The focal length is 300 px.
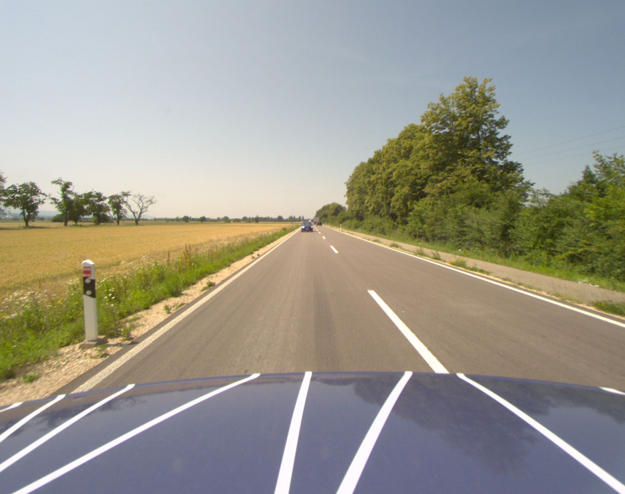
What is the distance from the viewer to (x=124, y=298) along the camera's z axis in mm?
6972

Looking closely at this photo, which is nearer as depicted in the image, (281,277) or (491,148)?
(281,277)

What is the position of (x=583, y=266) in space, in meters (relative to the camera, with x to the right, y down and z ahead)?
(9.68, 0.64, 10.72)

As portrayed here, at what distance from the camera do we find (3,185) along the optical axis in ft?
208

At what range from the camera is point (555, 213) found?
461 inches

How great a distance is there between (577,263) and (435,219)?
11.0 metres

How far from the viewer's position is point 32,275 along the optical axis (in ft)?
33.5

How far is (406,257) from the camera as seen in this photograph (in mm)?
13804

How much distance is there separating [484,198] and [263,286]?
63.9 ft

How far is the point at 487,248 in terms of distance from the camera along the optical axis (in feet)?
52.0

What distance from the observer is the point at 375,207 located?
139ft

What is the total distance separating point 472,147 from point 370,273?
21016 mm

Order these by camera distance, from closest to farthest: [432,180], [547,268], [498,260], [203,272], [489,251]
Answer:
[203,272] < [547,268] < [498,260] < [489,251] < [432,180]

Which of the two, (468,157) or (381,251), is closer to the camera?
(381,251)

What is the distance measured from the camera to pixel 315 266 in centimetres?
1105

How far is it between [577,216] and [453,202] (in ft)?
29.3

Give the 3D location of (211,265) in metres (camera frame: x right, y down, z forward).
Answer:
(-4.17, 0.75, 12.32)

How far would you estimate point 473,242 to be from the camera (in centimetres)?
1698

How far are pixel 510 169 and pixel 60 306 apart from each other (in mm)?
30429

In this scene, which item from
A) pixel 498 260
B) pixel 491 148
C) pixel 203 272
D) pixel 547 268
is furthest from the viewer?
pixel 491 148

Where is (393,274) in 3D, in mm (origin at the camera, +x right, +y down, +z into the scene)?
(2540, 832, 9348)

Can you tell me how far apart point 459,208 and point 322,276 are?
512 inches
